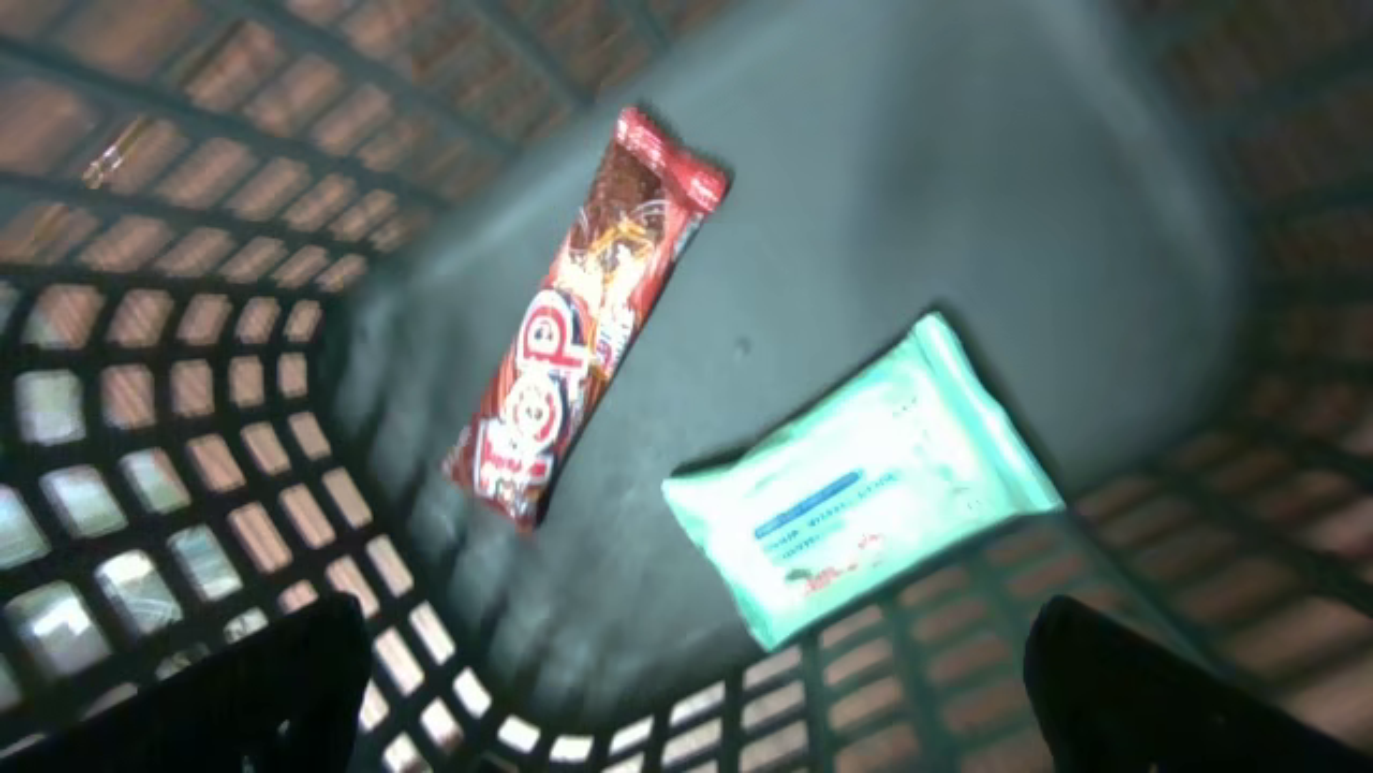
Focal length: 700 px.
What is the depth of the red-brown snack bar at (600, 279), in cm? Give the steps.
Real span ≈ 16.6 cm
Edge pixels: (477, 496), (676, 147)
Span in pixels = sqrt((676 - 477)^2 + (496 - 147)^2) = 402 px
Distance = focal length * real span / span in pixels = 700 * 16.6 / 402 = 28.9 cm
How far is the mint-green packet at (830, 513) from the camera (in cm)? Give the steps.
Real span ≈ 12.5 cm
Edge pixels: (726, 580), (1000, 406)
Span in pixels = sqrt((1000 - 726)^2 + (580 - 406)^2) = 325 px
Distance = focal length * real span / span in pixels = 700 * 12.5 / 325 = 26.9 cm
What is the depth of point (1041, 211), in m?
0.261
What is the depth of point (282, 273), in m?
0.263
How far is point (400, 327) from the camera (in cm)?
31.4
